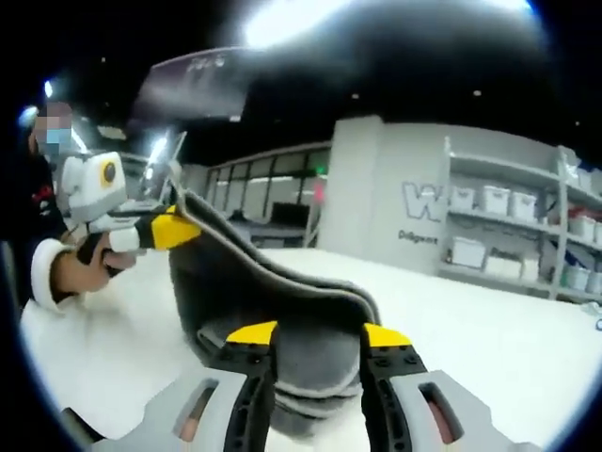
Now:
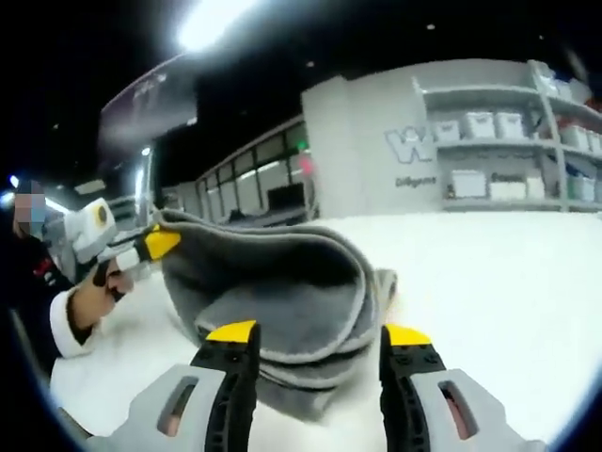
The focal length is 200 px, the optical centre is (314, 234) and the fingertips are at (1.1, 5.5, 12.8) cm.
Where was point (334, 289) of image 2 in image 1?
[341, 334]
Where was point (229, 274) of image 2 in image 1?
[239, 289]
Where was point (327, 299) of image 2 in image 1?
[334, 343]
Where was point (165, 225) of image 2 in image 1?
[183, 212]
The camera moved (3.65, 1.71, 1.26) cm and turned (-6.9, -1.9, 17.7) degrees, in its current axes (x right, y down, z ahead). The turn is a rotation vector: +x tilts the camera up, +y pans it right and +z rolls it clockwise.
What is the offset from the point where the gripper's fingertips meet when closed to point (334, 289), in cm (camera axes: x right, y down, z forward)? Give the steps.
Match in image 1: (341, 334)
Lens distortion: too large to triangulate
Estimated depth ≈ 15.7 cm
Right of the camera = (x − centre x) × depth / focal length = (334 − 314) × 15.7 / 200 = 1.6 cm
Down from the camera = (y − centre y) × depth / focal length = (289 − 234) × 15.7 / 200 = 4.3 cm
From the fingertips = (right, down, depth) − fingertips = (1.6, 4.3, 15.7) − (1.1, 5.5, 12.8) = (0.5, -1.2, 2.9) cm
Between the fingers? no
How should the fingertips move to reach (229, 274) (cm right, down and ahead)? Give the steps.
Match in image 1: (239, 289)
Lens distortion: too large to triangulate
Estimated depth ≈ 20.8 cm
Right of the camera ≈ -9.6 cm
Down from the camera ≈ 4.5 cm
From the fingertips = (right, down, depth) − fingertips = (-9.6, 4.5, 20.8) − (1.1, 5.5, 12.8) = (-10.7, -1.0, 8.0) cm
Between the fingers? no
